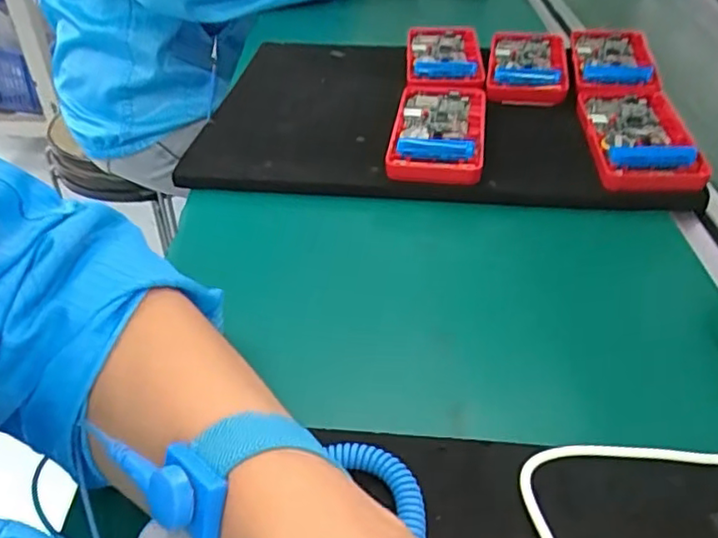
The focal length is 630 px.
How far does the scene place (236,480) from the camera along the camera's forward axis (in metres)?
0.17

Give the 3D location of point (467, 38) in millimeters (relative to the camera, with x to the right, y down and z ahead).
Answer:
(100, -211, 582)

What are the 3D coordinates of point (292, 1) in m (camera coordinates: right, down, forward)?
(-0.077, -0.311, 0.738)

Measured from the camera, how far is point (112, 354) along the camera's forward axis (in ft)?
0.73

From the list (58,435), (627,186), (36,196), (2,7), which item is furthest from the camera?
(2,7)

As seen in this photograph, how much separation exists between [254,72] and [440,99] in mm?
209

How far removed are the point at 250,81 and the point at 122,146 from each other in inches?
13.22

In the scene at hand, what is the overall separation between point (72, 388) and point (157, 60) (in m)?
0.68

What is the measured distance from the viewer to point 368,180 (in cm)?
41.1

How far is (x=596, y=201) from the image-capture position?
0.40m

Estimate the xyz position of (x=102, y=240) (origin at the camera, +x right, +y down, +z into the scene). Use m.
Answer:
(-0.107, -0.012, 0.264)

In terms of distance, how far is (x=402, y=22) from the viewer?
0.79 m

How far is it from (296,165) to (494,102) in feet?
0.55

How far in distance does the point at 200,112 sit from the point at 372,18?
10.60 inches

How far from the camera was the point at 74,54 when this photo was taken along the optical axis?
0.81 metres

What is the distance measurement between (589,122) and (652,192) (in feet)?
0.27

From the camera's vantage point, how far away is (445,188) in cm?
41.1

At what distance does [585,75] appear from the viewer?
1.640 ft

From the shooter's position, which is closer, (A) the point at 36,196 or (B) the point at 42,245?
(B) the point at 42,245

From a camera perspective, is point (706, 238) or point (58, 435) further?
point (706, 238)

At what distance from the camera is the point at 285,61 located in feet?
2.02

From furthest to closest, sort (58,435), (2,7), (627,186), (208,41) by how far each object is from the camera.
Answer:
(2,7) → (208,41) → (627,186) → (58,435)
